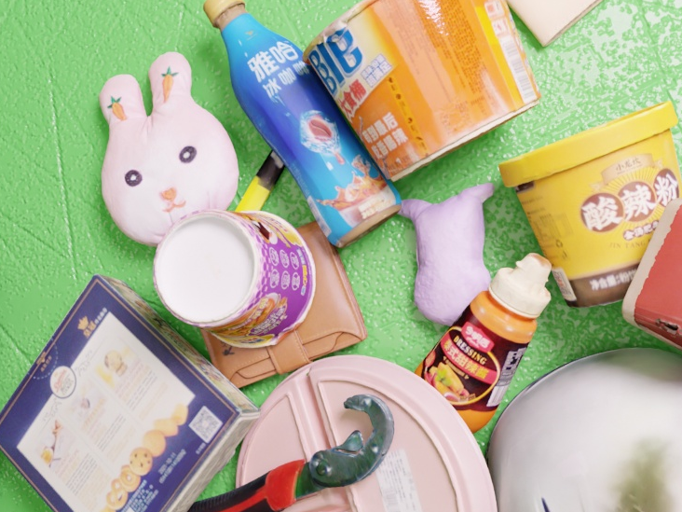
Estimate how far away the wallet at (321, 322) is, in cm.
70.1
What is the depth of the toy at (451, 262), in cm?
65.9
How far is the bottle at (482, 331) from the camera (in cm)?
62.1
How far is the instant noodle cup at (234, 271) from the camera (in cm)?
64.5
